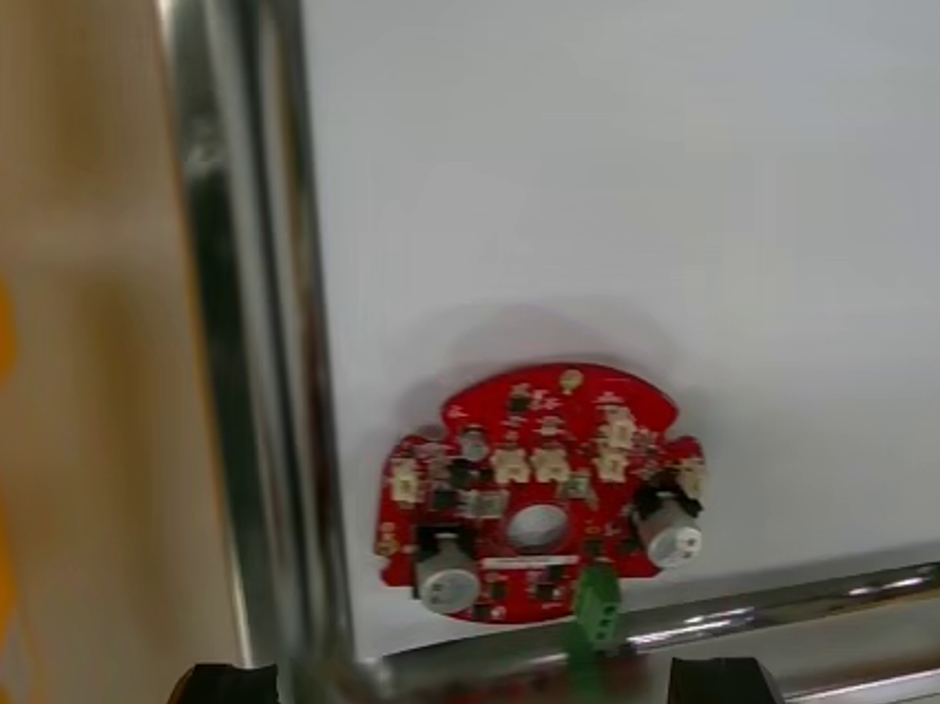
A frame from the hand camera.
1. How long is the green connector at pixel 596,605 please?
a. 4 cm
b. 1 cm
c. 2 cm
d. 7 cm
c
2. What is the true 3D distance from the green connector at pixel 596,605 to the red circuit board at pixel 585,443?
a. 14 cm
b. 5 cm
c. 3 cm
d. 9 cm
b
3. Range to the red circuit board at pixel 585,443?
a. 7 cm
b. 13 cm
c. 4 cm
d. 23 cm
d
